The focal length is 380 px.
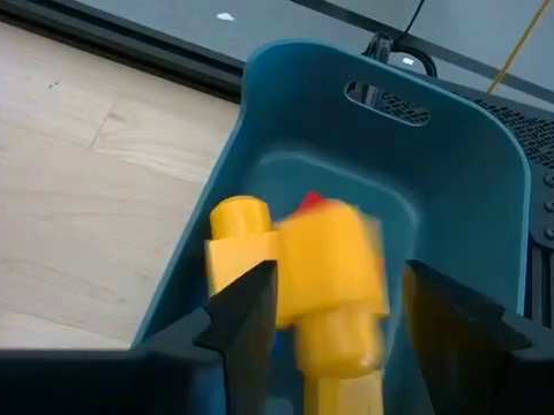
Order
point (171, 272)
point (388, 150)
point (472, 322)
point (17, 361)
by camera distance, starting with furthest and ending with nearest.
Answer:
1. point (388, 150)
2. point (171, 272)
3. point (472, 322)
4. point (17, 361)

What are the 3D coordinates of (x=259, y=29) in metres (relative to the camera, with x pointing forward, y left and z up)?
(1.187, 0.054, 0.564)

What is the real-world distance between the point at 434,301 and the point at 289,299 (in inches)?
3.05

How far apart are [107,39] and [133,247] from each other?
0.427ft

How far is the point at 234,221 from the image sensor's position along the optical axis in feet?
0.532

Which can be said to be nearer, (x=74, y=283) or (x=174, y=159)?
(x=74, y=283)

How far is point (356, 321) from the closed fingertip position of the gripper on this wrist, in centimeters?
4.6

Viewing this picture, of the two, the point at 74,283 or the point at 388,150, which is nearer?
the point at 74,283

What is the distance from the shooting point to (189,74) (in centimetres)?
24.0

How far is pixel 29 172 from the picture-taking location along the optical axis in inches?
8.42

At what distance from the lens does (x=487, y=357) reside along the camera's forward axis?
0.198 ft

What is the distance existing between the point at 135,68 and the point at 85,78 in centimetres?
3.0

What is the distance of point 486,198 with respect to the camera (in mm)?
186

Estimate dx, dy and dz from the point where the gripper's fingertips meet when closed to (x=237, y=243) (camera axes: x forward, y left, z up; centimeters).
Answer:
(4.9, 3.5, 0.4)

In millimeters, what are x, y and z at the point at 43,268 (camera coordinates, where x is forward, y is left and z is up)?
(198, 118, -31)

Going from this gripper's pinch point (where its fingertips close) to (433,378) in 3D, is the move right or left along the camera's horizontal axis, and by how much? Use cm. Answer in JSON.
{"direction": "right", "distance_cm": 1.7}

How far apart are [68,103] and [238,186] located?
0.378 ft

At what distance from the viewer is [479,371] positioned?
63mm

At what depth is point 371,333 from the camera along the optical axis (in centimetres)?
14.4

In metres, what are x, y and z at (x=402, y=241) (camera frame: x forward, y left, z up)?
(0.228, -0.079, -0.021)

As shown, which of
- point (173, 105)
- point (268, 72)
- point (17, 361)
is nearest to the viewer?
point (17, 361)

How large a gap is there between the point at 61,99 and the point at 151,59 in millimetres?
58

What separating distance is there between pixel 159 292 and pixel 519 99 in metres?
1.753

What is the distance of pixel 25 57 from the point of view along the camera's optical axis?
23.9cm

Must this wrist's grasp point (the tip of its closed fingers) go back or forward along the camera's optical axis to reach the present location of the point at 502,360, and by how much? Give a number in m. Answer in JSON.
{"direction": "back", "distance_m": 0.052}

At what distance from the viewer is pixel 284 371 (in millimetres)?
192

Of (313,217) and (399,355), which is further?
(399,355)
